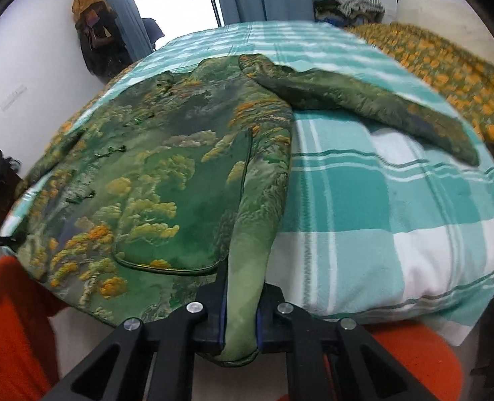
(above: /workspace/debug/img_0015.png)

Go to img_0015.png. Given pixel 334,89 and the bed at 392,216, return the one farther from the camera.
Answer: pixel 334,89
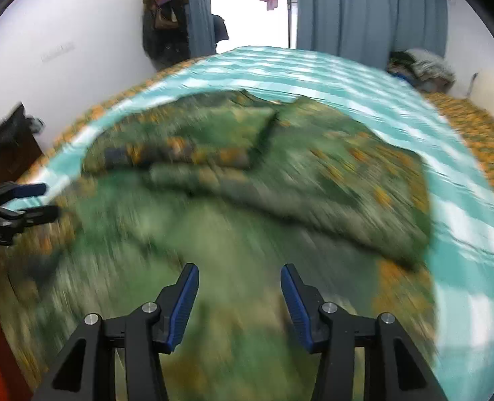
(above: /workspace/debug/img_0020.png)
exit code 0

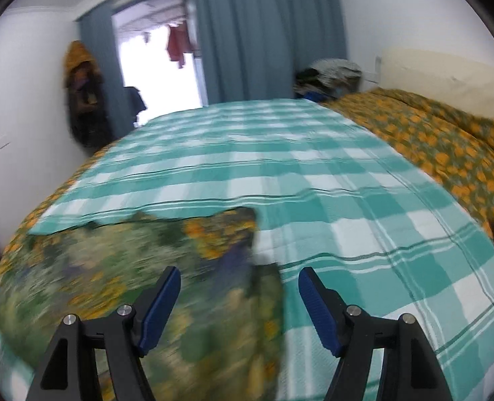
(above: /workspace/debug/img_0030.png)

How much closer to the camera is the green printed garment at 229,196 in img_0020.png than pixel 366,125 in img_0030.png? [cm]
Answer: 55.5 cm
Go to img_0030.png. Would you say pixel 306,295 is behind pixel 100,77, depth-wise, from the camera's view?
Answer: no
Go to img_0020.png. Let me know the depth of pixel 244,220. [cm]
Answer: approximately 18.6 cm
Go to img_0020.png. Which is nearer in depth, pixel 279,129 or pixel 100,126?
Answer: pixel 279,129
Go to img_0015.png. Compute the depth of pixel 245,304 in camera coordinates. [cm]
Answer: approximately 7.9 cm
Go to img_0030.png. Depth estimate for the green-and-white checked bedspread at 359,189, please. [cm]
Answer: approximately 39.5 cm
